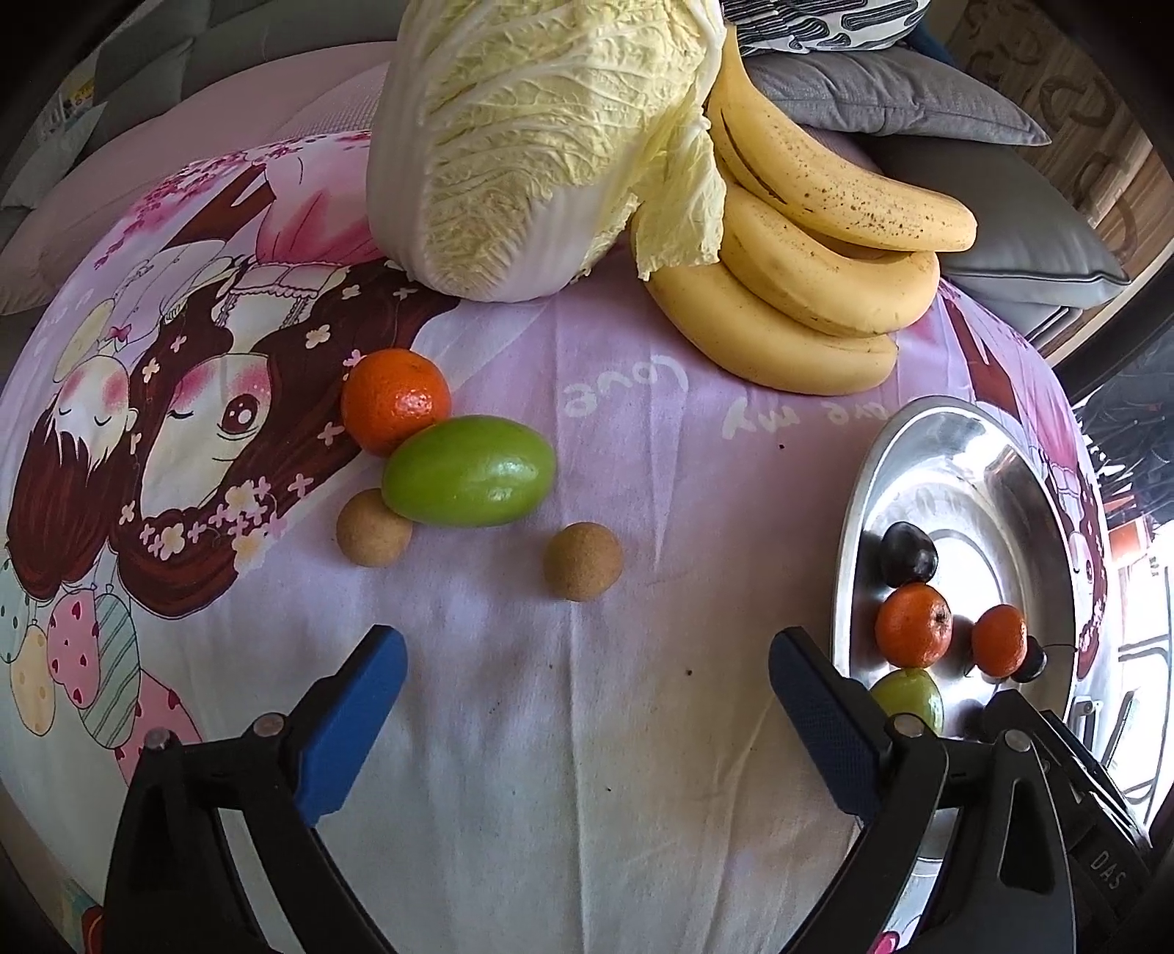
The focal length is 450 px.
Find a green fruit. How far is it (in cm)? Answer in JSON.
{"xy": [478, 468], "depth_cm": 13.0}
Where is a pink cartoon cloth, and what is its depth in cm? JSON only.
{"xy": [605, 759], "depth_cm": 13.3}
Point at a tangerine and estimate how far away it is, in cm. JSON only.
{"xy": [393, 395], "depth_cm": 13.7}
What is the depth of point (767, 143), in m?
0.114
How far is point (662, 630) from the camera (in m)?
0.151
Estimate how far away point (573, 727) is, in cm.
13.6
